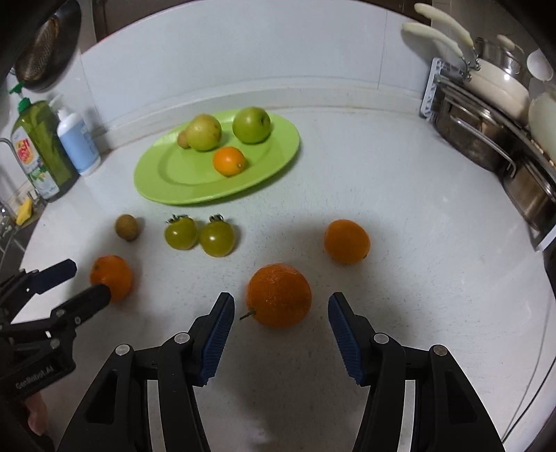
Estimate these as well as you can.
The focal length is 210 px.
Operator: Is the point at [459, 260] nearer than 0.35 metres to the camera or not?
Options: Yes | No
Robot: Yes
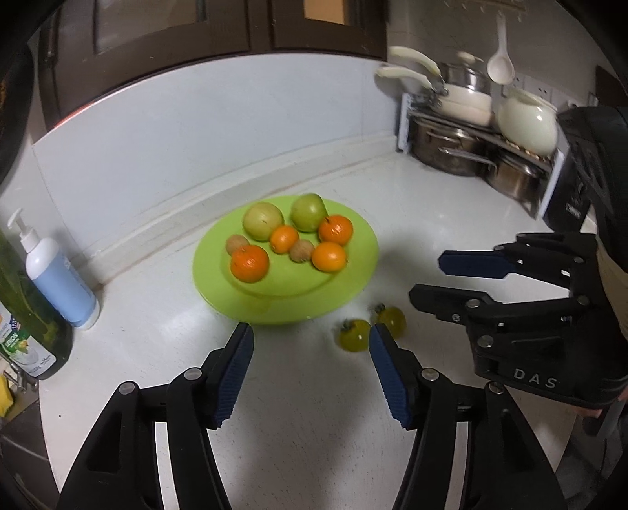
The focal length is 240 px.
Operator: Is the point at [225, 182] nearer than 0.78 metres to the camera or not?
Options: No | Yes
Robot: Yes
